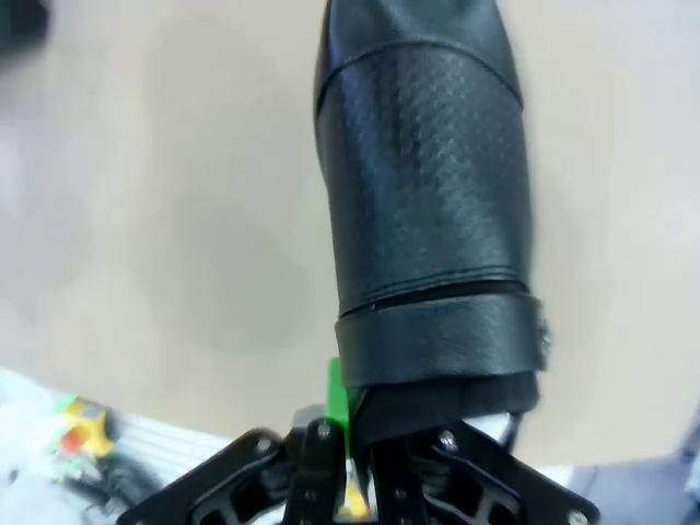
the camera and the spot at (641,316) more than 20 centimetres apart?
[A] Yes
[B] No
[A] Yes

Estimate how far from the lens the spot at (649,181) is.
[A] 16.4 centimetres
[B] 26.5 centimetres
[B] 26.5 centimetres

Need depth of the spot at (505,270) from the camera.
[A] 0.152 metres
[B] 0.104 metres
[B] 0.104 metres

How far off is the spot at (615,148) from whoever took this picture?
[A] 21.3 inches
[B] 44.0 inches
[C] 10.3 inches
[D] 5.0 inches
[C] 10.3 inches

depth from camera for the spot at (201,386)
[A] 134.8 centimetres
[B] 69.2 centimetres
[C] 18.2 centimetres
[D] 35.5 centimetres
[D] 35.5 centimetres

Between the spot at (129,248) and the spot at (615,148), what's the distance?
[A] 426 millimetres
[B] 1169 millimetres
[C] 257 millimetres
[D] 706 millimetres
[A] 426 millimetres

